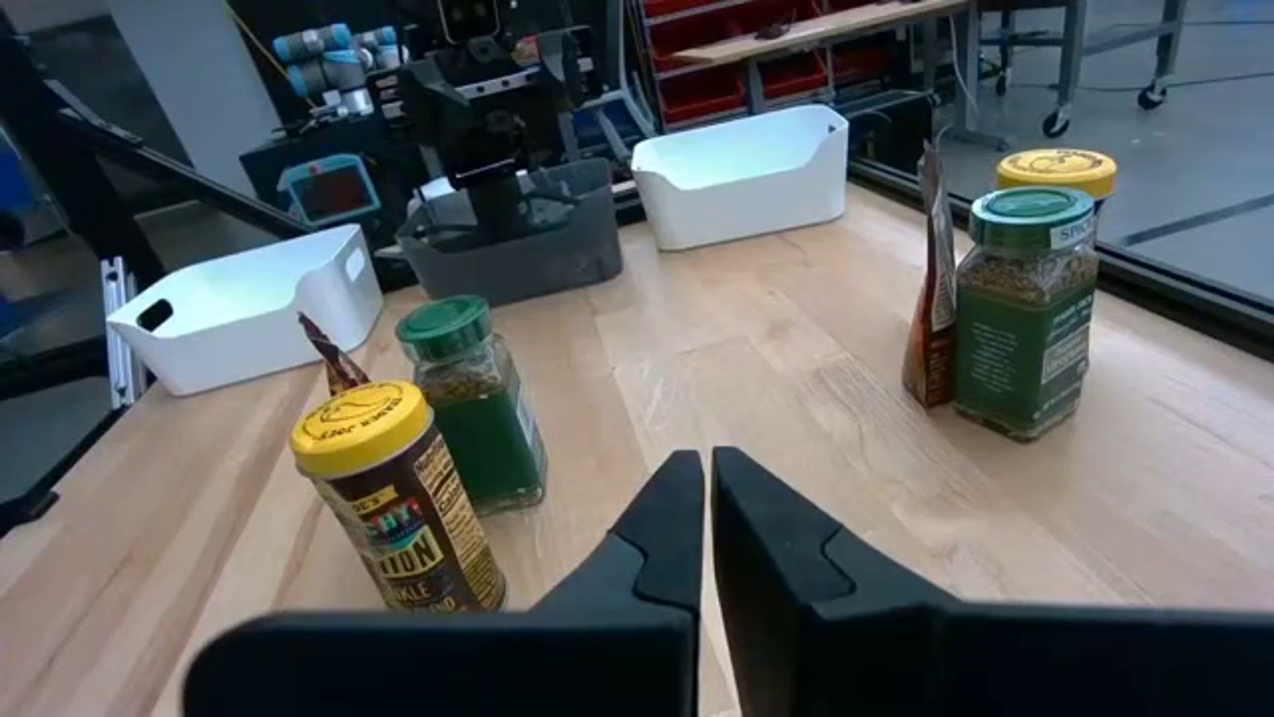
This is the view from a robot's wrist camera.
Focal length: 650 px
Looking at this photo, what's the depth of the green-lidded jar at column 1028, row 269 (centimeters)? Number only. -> 26.4
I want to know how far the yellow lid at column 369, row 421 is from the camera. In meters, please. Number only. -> 0.229
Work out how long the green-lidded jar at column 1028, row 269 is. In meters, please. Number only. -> 0.113
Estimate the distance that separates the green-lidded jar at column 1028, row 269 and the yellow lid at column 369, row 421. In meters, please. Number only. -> 0.264
